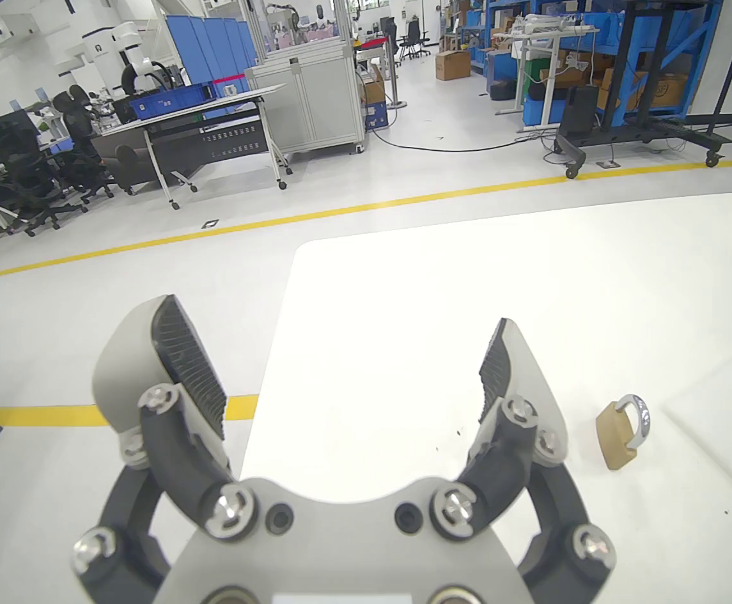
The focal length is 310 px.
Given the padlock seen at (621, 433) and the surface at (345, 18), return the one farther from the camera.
the surface at (345, 18)
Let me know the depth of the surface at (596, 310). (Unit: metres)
approx. 0.351 m
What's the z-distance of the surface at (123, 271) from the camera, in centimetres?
approx. 201.4 cm
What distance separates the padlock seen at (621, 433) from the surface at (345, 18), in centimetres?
approx. 328.3 cm
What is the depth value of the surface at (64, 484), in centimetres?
approx. 98.5 cm
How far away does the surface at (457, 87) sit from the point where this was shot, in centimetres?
approx. 470.3 cm
